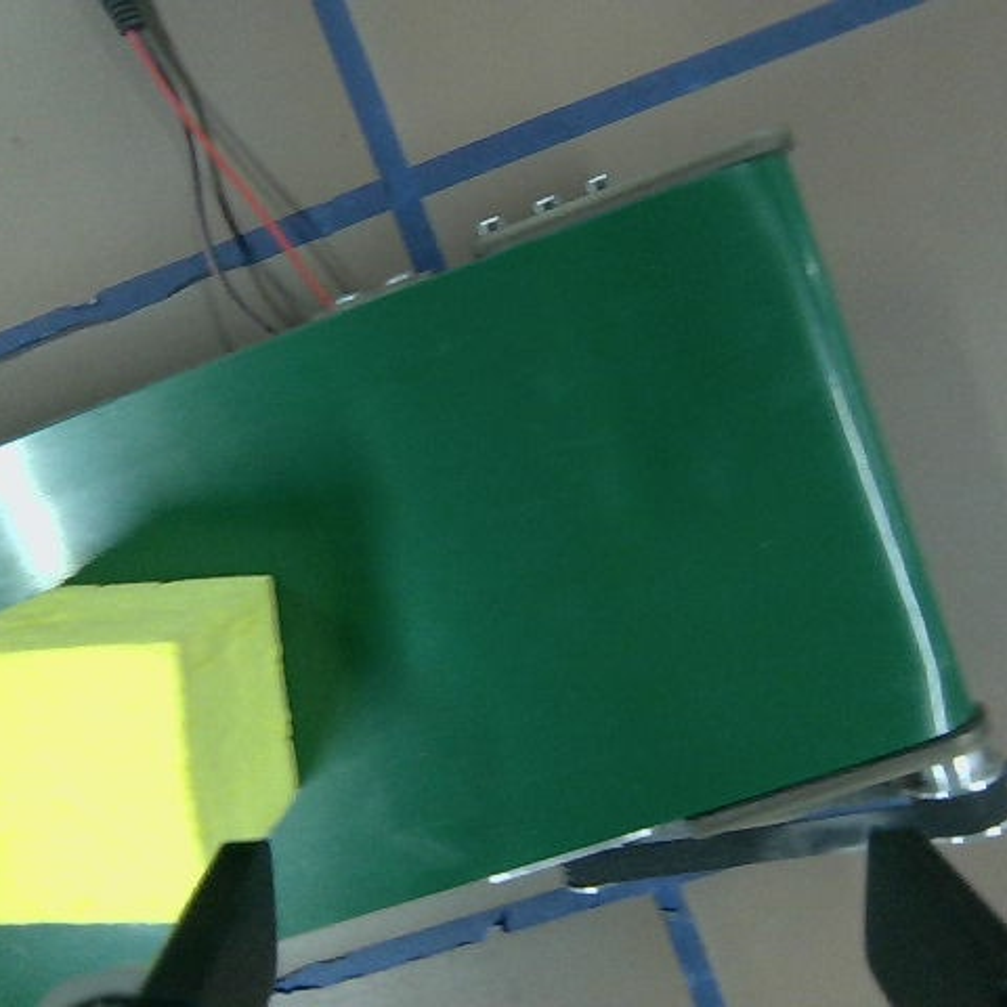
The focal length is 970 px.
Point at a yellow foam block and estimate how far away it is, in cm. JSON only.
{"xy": [101, 729], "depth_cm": 20.0}
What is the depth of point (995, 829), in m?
0.243
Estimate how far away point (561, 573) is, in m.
0.244
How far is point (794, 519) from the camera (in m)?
0.238
